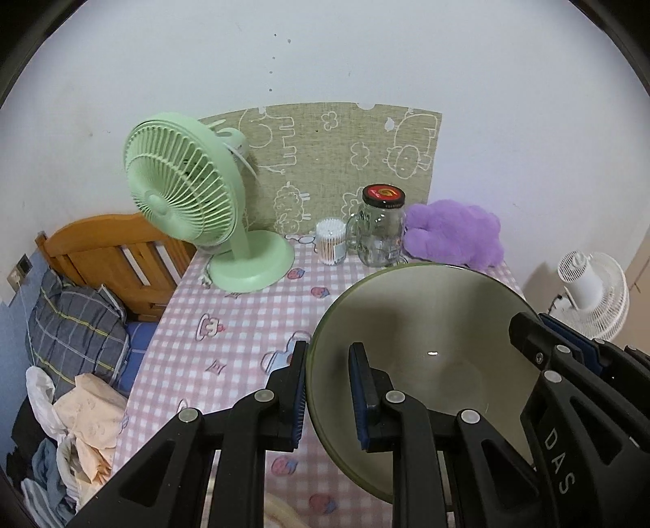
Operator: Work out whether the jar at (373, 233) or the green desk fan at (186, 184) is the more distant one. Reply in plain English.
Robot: The jar is the more distant one.
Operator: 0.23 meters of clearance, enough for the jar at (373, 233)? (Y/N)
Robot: Y
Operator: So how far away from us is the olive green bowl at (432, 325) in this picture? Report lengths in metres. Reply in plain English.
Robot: 0.140 meters.
